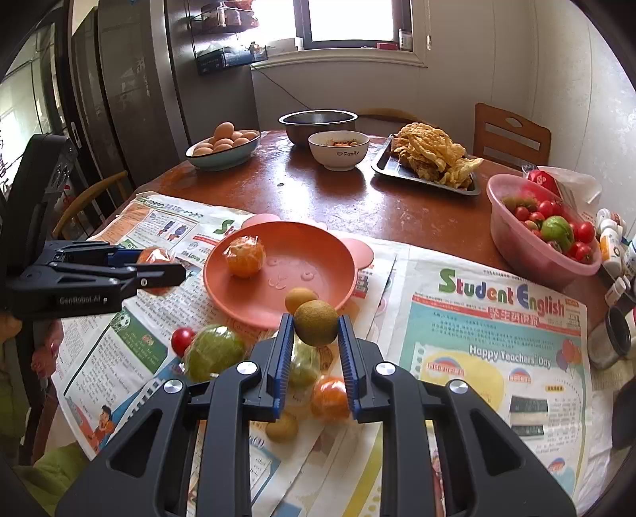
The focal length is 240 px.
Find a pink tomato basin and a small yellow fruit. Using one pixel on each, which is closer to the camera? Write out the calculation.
Pink tomato basin: at (504, 227), depth ≈ 22.9 cm
Small yellow fruit: at (297, 297), depth ≈ 20.4 cm
Compare the depths: 20.4 < 22.9
Closer: small yellow fruit
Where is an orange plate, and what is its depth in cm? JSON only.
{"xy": [303, 253], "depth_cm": 27.0}
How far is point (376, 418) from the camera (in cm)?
6.6
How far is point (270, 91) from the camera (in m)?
1.07
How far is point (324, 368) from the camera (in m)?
0.18
